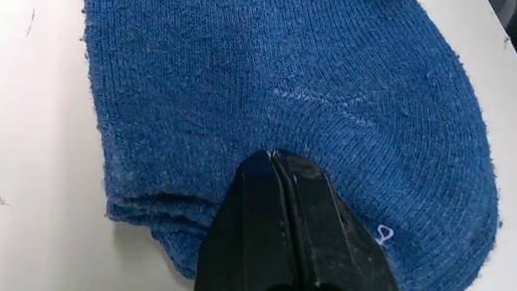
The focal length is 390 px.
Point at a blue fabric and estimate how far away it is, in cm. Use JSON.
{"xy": [312, 56], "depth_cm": 10.8}
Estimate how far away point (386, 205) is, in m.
0.089
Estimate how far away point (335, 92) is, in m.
0.104
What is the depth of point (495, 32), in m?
0.140
